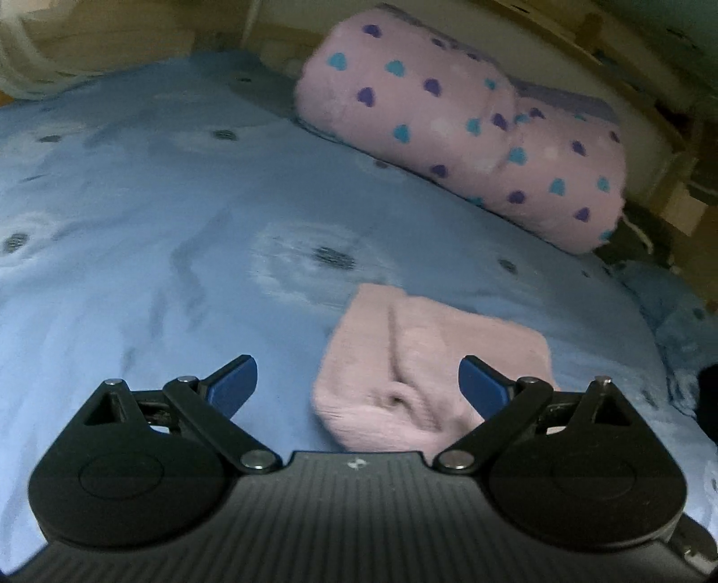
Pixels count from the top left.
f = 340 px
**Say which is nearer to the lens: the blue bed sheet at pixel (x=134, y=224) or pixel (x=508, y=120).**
blue bed sheet at pixel (x=134, y=224)

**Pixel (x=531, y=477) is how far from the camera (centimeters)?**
5.0

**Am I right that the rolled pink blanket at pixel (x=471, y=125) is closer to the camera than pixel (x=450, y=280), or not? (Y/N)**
N

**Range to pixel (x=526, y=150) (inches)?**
24.5

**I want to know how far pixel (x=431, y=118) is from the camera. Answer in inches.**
24.5

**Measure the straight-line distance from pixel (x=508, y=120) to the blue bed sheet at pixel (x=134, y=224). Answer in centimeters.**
71.5

